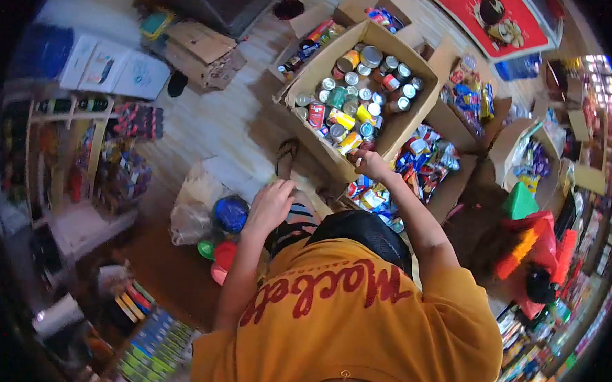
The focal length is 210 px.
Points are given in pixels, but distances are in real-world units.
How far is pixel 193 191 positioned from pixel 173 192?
52.1 cm

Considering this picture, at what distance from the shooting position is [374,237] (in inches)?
14.42

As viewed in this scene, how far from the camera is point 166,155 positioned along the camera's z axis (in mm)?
1187

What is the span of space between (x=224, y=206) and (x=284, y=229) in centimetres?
41.8

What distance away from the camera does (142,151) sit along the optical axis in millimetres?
1136

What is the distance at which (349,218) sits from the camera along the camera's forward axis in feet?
1.378

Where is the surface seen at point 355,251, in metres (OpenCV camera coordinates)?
(0.084, 0.104, 0.342)

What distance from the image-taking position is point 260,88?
113.0 cm

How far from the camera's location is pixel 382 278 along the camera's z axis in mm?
240

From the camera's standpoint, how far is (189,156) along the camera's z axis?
120.5 cm

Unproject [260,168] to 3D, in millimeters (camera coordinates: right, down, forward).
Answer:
(-259, -128, 1183)

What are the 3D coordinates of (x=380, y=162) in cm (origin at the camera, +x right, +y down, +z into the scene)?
(17.6, -6.8, 47.6)

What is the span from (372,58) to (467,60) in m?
0.552

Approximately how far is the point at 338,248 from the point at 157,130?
1.422 m

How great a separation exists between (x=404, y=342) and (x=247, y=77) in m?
1.352

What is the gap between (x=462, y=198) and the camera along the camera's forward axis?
85.9cm

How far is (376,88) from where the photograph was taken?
30.55 inches
